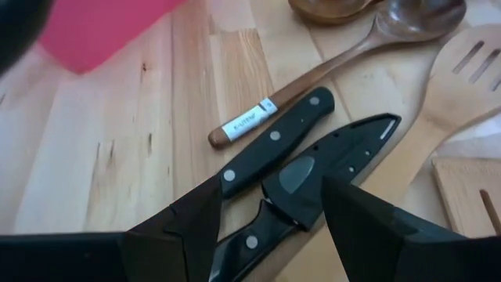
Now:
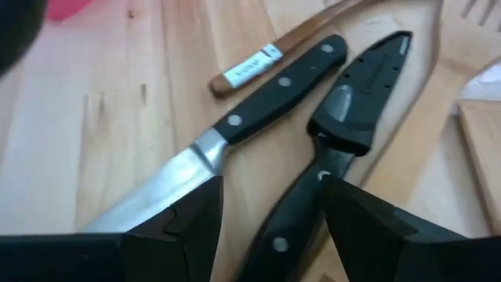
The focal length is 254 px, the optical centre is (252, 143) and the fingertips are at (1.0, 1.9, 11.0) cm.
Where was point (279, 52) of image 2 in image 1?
[274, 106]
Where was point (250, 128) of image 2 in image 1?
[241, 184]
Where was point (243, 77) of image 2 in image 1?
[240, 131]
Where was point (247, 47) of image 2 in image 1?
[246, 99]
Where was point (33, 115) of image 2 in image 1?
[51, 159]
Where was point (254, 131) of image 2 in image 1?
[246, 184]
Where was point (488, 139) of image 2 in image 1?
[464, 199]
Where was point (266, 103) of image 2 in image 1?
[257, 157]
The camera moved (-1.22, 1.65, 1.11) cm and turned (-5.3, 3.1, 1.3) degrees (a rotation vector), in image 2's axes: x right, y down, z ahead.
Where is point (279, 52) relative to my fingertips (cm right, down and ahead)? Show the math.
Same point in image 1: (274, 106)
Lens distortion: small
Corrected for the turn = (274, 106) rotated by (5.3, -3.1, -1.3) degrees = (259, 81)
Disparity in y = 81 - 52 = 29 px
Pixels from centre = 81 - 143 = -62 px
Depth = (focal length × move down - pixels from centre × move ahead) / disparity = (254 × 1.65 - (-62) × 1.11) / 29 = (419.1 - (-68.82)) / 29 = 487.92 / 29 = 16.8 cm
Right of the camera = (x - centre x) × depth / focal length = (279 - 252) × 16.8 / 254 = 1.8 cm
Down from the camera = (y - centre y) × depth / focal length = (52 - 143) × 16.8 / 254 = -6.0 cm
From the fingertips = (right, down, depth) - fingertips = (1.8, -6.0, 16.8) - (1.0, 1.9, 11.0) = (0.8, -7.9, 5.8) cm
Would closing now pinch that exact spot? no
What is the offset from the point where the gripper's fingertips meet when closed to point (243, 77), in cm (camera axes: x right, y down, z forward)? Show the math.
Same point in image 1: (240, 131)
Lens distortion: small
Corrected for the turn = (240, 131) rotated by (5.3, -3.1, -1.3) degrees = (225, 108)
Disparity in y = 108 - 77 = 31 px
Pixels from centre = 108 - 143 = -35 px
Depth = (focal length × move down - pixels from centre × move ahead) / disparity = (254 × 1.65 - (-35) × 1.11) / 31 = (419.1 - (-38.85)) / 31 = 457.95 / 31 = 14.8 cm
Right of the camera = (x - centre x) × depth / focal length = (243 - 252) × 14.8 / 254 = -0.5 cm
Down from the camera = (y - centre y) × depth / focal length = (77 - 143) × 14.8 / 254 = -3.8 cm
From the fingertips = (right, down, depth) - fingertips = (-0.5, -3.8, 14.8) - (1.0, 1.9, 11.0) = (-1.5, -5.7, 3.8) cm
Would closing now pinch that exact spot? no
